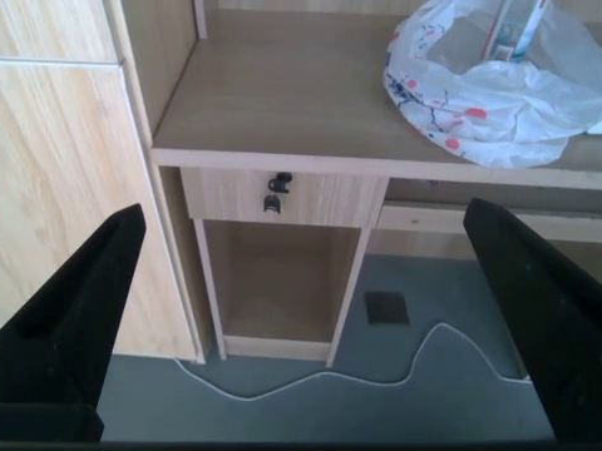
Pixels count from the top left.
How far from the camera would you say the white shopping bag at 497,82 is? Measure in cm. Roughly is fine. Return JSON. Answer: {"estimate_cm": 53}
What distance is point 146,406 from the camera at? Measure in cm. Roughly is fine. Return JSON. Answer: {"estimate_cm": 95}
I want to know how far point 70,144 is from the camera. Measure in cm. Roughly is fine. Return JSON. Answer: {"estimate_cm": 52}
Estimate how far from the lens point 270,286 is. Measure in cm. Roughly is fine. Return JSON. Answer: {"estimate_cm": 106}
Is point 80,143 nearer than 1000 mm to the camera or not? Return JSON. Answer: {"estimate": true}
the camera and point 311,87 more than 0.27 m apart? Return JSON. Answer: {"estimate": true}
